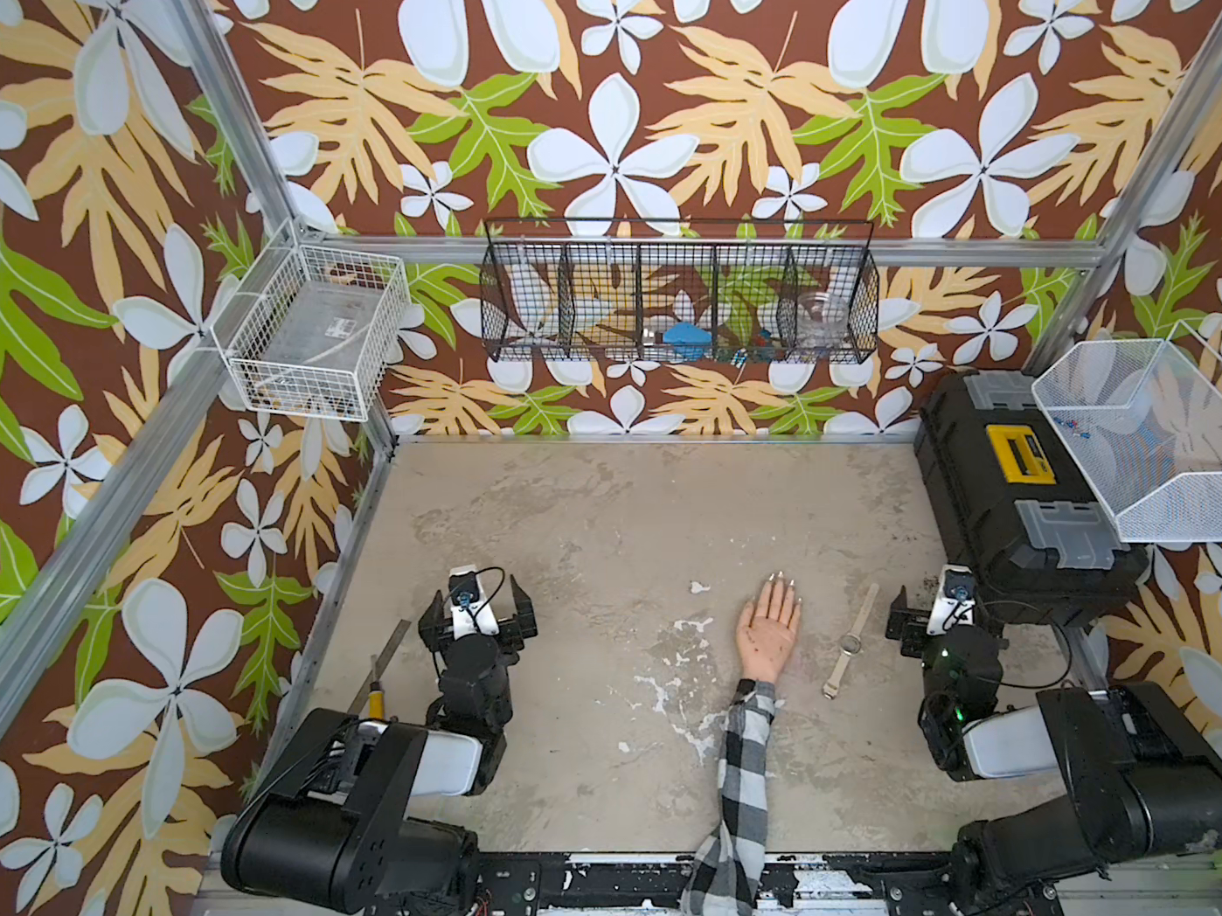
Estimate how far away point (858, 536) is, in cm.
109.2
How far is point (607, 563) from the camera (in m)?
1.064
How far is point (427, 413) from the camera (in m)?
1.234
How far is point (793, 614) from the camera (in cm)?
97.3
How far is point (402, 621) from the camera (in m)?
0.987
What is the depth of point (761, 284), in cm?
98.3
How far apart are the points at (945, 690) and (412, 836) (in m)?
0.569
